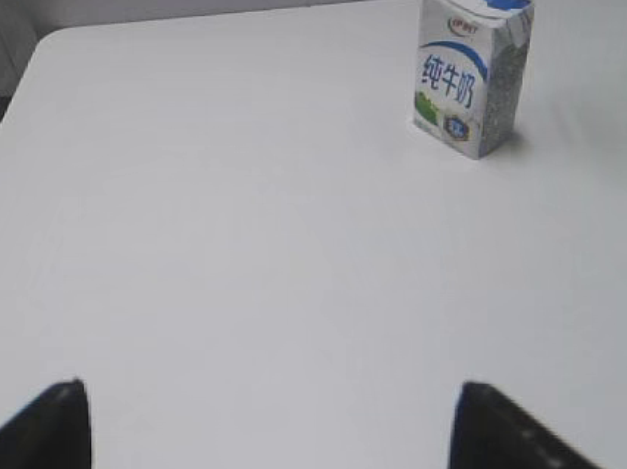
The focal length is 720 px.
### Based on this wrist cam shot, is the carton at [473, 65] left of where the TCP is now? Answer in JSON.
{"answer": false}

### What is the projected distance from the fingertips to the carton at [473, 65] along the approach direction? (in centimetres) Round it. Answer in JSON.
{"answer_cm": 35}

